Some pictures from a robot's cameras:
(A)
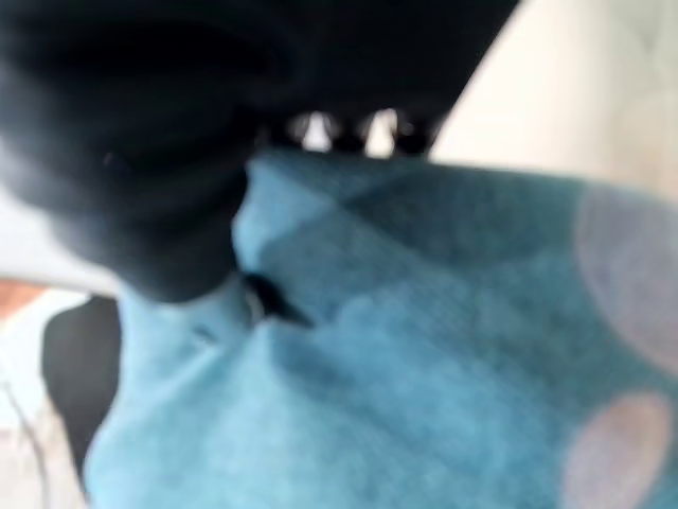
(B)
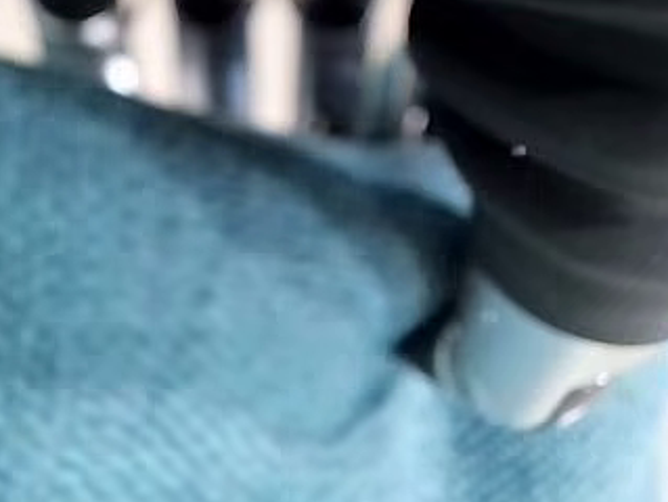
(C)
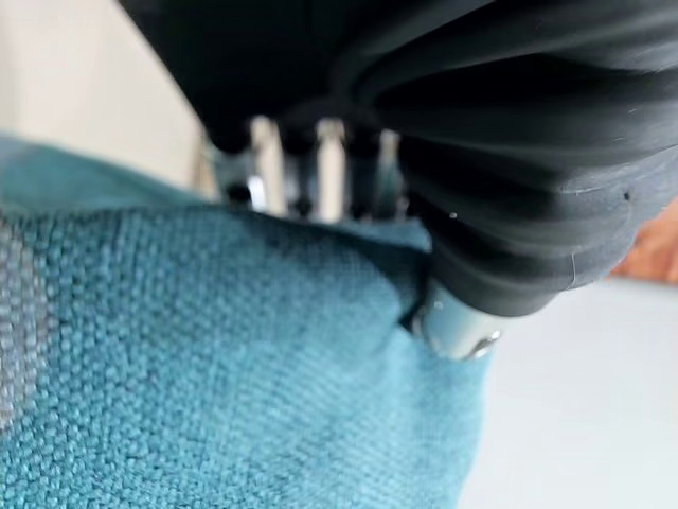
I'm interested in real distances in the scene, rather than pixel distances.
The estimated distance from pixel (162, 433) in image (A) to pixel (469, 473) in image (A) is 3.5 in.
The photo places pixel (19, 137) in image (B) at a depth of 3.1 in.
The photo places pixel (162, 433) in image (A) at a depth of 4.2 in.
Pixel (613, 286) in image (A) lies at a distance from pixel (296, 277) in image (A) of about 3.3 in.
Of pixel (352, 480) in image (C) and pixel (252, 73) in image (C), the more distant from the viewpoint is pixel (352, 480) in image (C).
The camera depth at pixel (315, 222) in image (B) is 3.5 in.
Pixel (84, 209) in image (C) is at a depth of 2.8 in.
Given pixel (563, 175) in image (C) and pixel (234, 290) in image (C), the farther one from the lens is pixel (234, 290) in image (C).
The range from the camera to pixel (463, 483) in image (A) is 3.1 in.
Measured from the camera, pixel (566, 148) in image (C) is 1.9 in away.
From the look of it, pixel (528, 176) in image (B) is 2.7 in from the camera.
